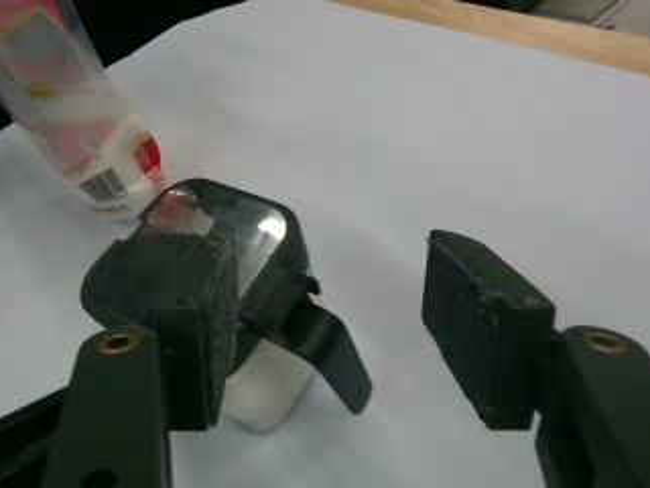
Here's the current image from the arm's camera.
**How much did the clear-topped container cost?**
The photo doesn't show what the container cost, so I can't tell.

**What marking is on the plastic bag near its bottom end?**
A barcode

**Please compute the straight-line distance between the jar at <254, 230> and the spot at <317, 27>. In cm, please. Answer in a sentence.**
The distance of the jar at <254, 230> from the spot at <317, 27> is about 35.2 cm.

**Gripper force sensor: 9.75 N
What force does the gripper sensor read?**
9.75 N

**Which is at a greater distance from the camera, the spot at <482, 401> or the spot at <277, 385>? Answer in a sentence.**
From the camera's viewpoint, the farther of the spot at <482, 401> and the spot at <277, 385> is the spot at <277, 385>.

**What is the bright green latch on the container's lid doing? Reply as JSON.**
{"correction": "The latch is black, not bright green", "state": "flipped open, sticking out"}

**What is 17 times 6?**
17 times 6 is 102.

